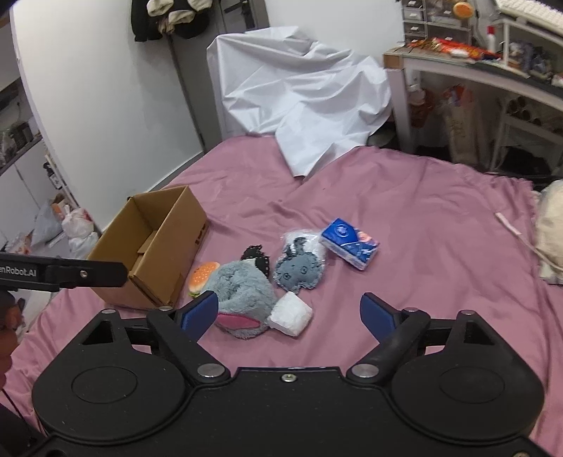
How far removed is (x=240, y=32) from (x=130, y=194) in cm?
113.1

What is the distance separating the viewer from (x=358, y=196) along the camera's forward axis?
17.44 inches

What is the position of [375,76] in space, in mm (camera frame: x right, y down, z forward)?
(238, -427, 602)

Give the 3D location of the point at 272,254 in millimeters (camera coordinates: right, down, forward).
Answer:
(-24, 35, 396)

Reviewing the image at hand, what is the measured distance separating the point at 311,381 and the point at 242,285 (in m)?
0.243

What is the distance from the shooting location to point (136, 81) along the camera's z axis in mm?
1172

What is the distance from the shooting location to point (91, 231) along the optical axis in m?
1.224

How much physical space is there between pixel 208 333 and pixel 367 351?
197 millimetres

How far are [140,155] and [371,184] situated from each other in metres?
1.462

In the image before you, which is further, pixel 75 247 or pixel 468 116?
pixel 75 247

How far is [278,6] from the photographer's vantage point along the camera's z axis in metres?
0.826

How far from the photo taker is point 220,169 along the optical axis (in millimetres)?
644

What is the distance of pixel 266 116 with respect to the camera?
2.461 ft

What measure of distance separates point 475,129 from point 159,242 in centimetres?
90.8

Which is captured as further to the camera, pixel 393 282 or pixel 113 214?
pixel 113 214

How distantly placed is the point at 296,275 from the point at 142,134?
59.45 inches

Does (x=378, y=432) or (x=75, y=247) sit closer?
(x=378, y=432)

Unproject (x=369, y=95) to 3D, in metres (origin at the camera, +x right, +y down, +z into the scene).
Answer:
(0.220, -0.370, 0.621)

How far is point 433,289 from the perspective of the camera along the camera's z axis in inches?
11.79

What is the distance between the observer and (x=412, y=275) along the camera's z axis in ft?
1.050

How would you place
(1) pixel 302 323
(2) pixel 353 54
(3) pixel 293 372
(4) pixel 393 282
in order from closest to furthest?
(3) pixel 293 372 → (1) pixel 302 323 → (4) pixel 393 282 → (2) pixel 353 54

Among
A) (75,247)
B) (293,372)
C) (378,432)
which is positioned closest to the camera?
(378,432)

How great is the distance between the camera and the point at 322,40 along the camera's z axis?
0.858 meters
